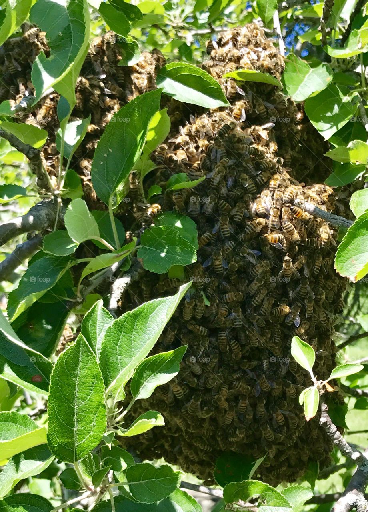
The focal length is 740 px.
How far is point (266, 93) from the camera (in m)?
0.411
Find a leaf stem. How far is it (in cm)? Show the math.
Pixel: (113, 224)
Endpoints: (110, 197), (118, 248)
Size in the image = sqrt((118 - 110)^2 + (248 - 197)^2) = 52 px
Real size: about 2.5 cm
Distance = focal length * real size / size in the image = 740 * 2.5 / 52 = 35.6 cm
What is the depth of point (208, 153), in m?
0.385
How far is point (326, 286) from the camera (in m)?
0.392
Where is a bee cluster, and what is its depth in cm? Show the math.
Pixel: (244, 287)
Endpoints: (250, 25), (259, 474)
Size in the image = sqrt((259 - 250)^2 + (474 - 25)^2) = 449 px
Real size: about 23.0 cm
Distance = focal length * real size / size in the image = 740 * 23.0 / 449 = 37.9 cm
